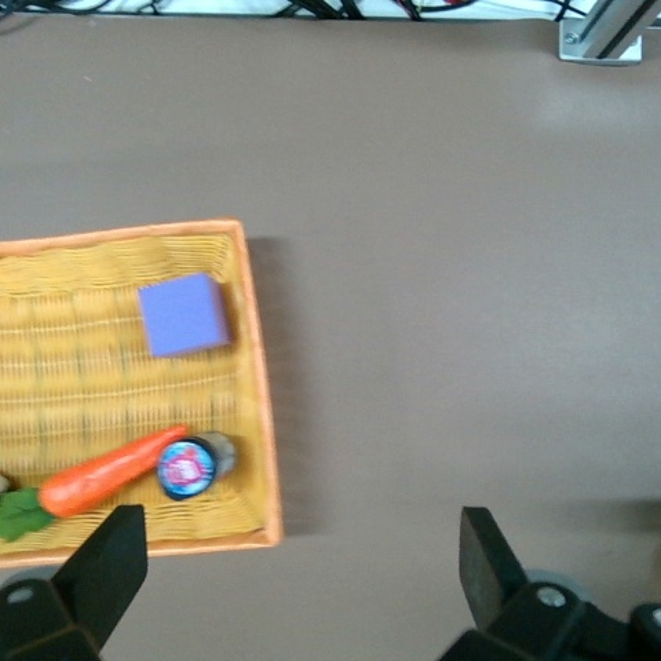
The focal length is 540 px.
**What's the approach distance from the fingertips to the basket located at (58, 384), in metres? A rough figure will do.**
Roughly 0.35 metres.

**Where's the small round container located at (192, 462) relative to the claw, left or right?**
Left.

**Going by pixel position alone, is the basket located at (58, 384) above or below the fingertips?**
Above.

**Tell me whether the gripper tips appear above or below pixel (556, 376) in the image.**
Below.

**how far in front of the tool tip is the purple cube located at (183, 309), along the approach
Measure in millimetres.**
Roughly 297 millimetres.

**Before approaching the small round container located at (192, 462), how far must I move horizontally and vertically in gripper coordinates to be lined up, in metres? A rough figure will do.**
Left: 0.11 metres and down: 0.06 metres.

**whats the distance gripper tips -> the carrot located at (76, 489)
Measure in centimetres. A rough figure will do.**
Roughly 39 centimetres.

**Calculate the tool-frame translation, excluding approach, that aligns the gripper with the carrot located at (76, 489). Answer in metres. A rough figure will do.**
Left: 0.22 metres and down: 0.10 metres.

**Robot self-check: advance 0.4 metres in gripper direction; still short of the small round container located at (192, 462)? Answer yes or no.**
No.

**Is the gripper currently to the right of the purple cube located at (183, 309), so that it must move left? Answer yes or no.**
Yes.

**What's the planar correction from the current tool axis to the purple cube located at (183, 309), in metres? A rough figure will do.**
Left: 0.12 metres and up: 0.06 metres.

